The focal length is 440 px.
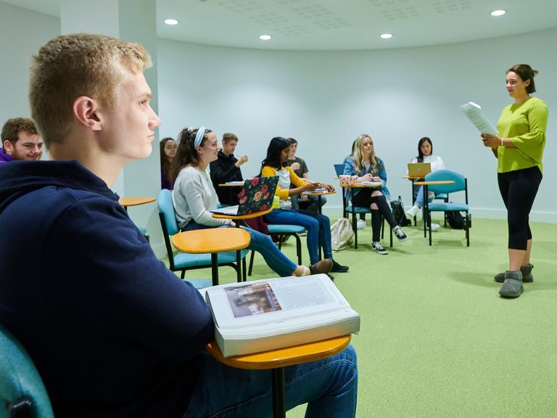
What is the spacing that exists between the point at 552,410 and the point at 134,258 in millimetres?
1934

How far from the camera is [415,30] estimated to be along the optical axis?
697 cm

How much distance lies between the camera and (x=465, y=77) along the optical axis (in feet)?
25.6

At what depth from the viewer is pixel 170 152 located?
550 cm

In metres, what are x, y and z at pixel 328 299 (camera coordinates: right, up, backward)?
(0.12, -0.21, -1.02)

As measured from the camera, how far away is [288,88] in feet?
28.2

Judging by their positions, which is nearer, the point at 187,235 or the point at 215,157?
the point at 187,235

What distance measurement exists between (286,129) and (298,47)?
154 cm

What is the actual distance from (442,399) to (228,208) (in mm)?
1822

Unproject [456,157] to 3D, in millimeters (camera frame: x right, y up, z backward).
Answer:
(3295, 958, -8017)

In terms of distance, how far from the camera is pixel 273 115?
855cm

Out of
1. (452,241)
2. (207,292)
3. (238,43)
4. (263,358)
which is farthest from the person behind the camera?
(238,43)

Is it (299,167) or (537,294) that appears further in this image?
(299,167)

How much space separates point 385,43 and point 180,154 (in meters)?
5.92

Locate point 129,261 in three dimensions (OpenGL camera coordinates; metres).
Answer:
(-0.26, -0.09, -0.76)

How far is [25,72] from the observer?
5.75 m

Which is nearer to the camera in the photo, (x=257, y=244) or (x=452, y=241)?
(x=257, y=244)

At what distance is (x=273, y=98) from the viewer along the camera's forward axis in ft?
28.0

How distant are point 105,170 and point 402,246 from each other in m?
4.79

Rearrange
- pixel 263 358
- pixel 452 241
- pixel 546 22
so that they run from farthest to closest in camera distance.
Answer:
pixel 546 22, pixel 452 241, pixel 263 358

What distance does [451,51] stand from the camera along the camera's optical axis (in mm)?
7881

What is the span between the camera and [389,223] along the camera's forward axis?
539cm

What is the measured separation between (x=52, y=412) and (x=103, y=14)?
15.0 feet
